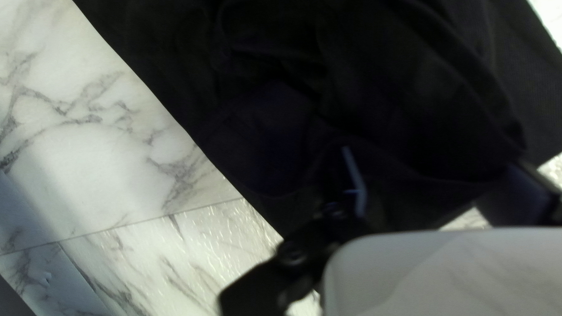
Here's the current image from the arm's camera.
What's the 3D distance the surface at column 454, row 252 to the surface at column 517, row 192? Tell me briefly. Looks like 7.6 centimetres.
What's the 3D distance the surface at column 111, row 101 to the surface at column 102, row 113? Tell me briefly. Looks like 1.6 centimetres.
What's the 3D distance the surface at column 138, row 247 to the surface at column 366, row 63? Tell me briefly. Looks like 28.5 centimetres.
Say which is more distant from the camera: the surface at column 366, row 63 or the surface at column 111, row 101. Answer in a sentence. The more distant is the surface at column 111, row 101.
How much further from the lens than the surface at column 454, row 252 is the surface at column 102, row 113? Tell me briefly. 18.7 centimetres, approximately.
